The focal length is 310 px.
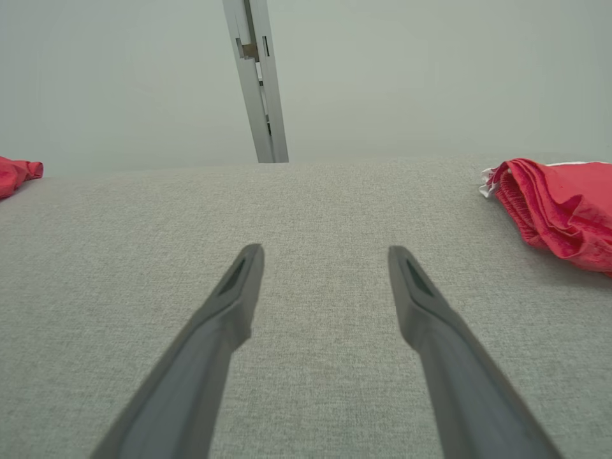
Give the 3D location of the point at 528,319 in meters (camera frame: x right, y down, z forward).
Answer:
(0.141, 0.058, 0.194)

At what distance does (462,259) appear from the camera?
0.24 meters

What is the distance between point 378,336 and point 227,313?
141 millimetres

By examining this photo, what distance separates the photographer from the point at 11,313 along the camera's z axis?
244mm

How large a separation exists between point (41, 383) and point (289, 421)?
0.16m

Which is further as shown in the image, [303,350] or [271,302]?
[271,302]

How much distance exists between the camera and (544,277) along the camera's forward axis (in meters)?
0.22

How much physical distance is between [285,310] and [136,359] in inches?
3.91

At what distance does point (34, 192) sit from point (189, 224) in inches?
12.02

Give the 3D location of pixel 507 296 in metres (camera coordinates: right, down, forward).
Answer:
(0.137, 0.046, 0.209)

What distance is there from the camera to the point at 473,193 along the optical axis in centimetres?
31.9

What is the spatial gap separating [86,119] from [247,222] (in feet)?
2.22

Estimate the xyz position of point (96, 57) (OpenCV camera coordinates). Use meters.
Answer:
(-0.440, -0.361, 0.655)

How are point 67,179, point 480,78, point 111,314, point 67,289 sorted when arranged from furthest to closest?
point 480,78
point 67,179
point 67,289
point 111,314

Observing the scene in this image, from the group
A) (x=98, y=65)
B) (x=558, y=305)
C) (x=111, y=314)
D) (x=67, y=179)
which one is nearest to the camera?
(x=558, y=305)

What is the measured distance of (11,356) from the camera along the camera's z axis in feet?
0.70

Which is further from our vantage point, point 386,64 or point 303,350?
point 386,64

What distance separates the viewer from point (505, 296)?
0.689ft

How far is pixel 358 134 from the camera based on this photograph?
2.298 feet

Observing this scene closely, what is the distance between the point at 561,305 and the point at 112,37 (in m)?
0.83

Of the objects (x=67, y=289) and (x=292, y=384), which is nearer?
(x=292, y=384)

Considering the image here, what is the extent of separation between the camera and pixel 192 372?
0.07 metres

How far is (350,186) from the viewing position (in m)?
0.35
